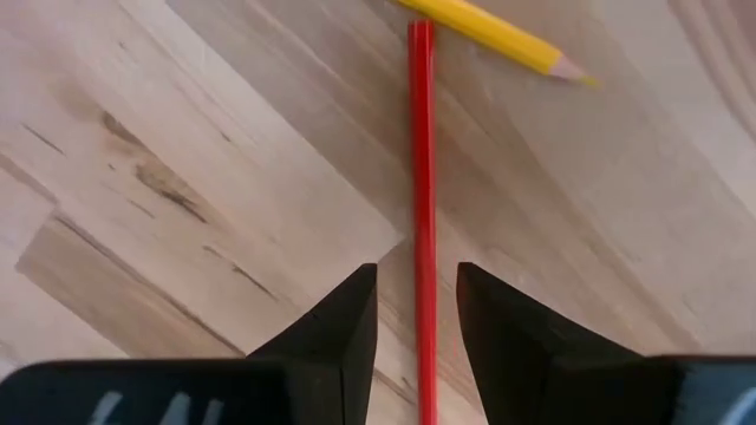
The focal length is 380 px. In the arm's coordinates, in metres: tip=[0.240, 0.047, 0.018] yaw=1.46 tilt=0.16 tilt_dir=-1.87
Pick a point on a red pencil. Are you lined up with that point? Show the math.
Red pencil: at (422, 177)
Going straight down, the gripper lands at: (428, 242)
Offset right in the image ≈ -0.003 m
Offset up in the image ≈ 0.023 m
Image right, in the arm's axes = (cos(yaw), sin(yaw)) = (cos(1.46), sin(1.46)) = (0.111, 0.994)
Image up, in the arm's axes = (-sin(yaw), cos(yaw)) = (-0.994, 0.111)
Move = offset right × image right + offset up × image up = -0.003 × (0.111, 0.994) + 0.023 × (-0.994, 0.111) = (-0.023, 0.000) m
Goal = tip + move = (0.240, 0.047) + (-0.023, 0.000) = (0.217, 0.047) m
Length of the move = √((-0.023)² + 0.000²) = 0.023 m
Lined up (within 0.02 m)? 0.023 ≥ 0.02, so no
